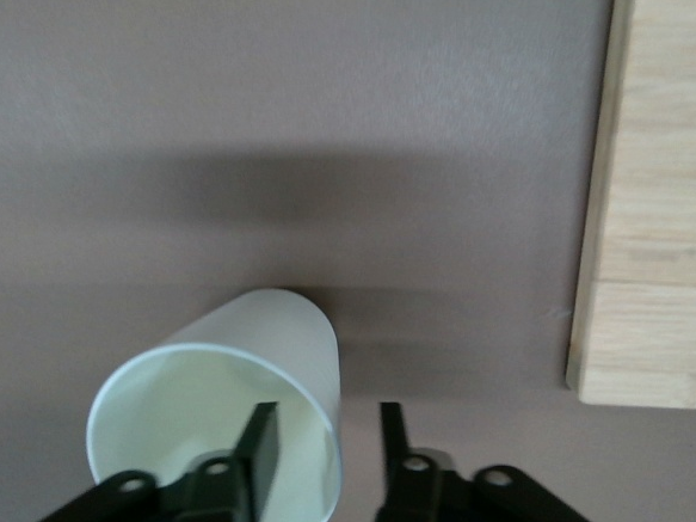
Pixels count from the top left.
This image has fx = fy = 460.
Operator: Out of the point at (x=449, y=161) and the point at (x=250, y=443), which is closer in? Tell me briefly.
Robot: It's the point at (x=250, y=443).
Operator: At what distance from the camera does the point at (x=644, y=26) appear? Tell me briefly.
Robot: Maybe 15.5 centimeters.
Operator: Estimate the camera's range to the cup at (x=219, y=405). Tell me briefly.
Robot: The cup at (x=219, y=405) sits about 19.0 centimeters away.
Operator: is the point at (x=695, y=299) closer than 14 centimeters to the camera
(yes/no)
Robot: No.
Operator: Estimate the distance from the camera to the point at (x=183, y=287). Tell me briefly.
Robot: Roughly 20.8 centimeters.
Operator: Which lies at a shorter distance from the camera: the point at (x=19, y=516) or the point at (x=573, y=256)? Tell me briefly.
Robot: The point at (x=573, y=256) is closer.
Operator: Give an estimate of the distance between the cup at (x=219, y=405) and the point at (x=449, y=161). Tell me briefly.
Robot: It comes to 13.6 centimeters.
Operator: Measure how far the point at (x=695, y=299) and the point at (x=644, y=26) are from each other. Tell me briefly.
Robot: 10.3 centimeters
